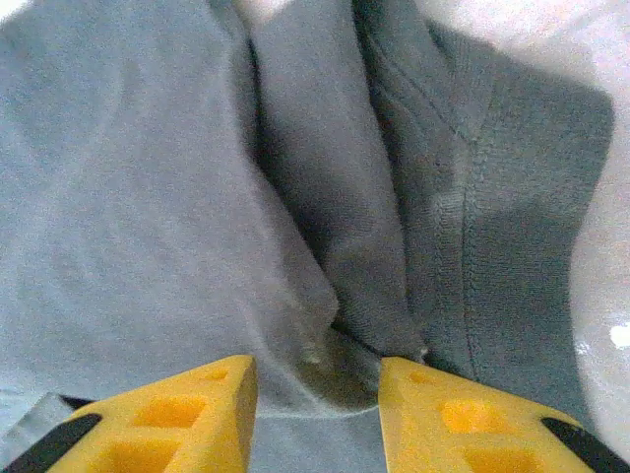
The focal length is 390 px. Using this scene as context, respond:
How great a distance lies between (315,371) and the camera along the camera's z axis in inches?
4.01

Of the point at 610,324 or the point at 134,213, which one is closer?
the point at 610,324

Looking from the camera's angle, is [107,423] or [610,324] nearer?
[107,423]

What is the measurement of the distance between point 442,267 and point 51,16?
0.160 metres

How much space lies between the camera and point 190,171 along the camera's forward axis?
11.2cm

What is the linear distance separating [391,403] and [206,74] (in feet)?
0.317

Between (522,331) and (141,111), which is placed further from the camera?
(141,111)

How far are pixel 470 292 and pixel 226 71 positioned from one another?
8.2 cm

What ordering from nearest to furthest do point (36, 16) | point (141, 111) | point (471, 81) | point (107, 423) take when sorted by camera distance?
point (107, 423) → point (471, 81) → point (141, 111) → point (36, 16)

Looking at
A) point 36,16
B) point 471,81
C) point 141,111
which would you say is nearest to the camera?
point 471,81

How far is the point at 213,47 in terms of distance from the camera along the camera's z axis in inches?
4.15

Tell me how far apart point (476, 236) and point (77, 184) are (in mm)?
138

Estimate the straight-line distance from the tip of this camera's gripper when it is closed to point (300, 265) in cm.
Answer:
2.7

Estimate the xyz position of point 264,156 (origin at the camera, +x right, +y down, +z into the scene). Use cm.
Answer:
(-1.3, -2.2, 10.6)

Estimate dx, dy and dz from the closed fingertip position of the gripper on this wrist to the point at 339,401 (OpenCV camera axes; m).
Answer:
(0.006, 0.010, 0.009)

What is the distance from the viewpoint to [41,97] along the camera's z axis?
0.151 metres

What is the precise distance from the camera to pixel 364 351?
3.82 inches

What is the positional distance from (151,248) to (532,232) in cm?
10.9

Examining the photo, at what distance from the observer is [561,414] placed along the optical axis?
0.066 m

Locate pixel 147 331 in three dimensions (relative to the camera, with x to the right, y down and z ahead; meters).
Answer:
(-0.057, 0.033, 0.132)

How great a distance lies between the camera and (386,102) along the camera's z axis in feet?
0.307

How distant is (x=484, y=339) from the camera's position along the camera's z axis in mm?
95

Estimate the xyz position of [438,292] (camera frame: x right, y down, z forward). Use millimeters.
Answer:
(31, 14, 96)

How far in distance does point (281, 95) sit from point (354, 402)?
0.083m

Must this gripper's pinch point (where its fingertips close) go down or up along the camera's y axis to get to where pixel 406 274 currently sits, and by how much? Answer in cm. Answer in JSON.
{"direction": "up", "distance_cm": 2.4}

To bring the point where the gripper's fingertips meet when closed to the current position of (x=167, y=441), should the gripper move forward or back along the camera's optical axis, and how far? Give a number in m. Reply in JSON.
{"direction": "back", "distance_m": 0.035}

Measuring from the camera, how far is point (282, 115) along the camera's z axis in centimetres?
9.9
